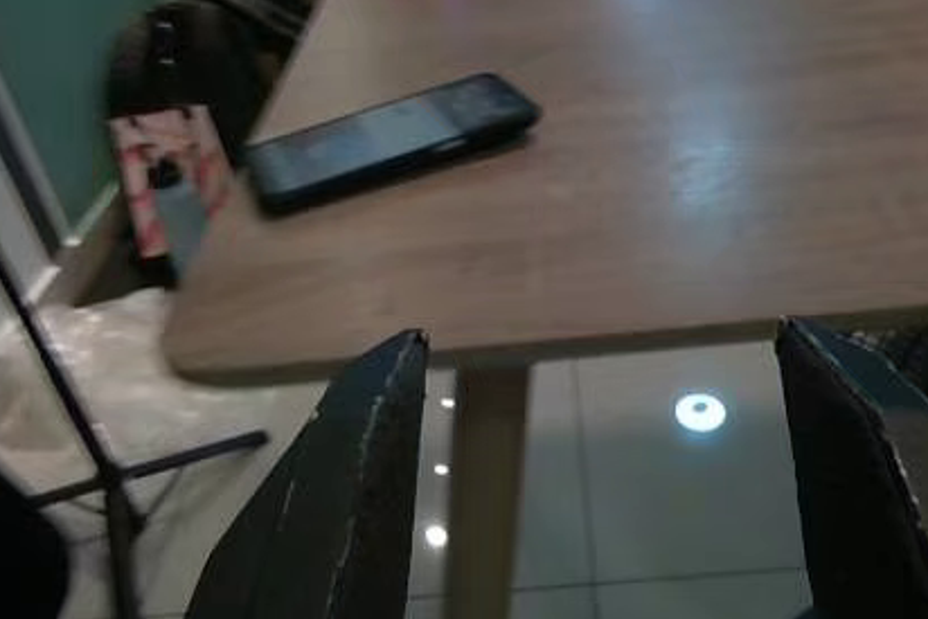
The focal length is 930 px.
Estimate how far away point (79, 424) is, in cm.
106.7
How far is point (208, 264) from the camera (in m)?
0.41
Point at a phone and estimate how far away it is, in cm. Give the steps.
Pixel: (381, 142)
Endpoints: (253, 183), (527, 98)
Size in the image = √((527 − 253)² + (183 − 98)²) = 287 px
Physical size ≈ 14.5 cm
Distance = focal length × physical size / size in the image = 930 × 14.5 / 287 = 47.0 cm
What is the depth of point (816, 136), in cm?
45.5
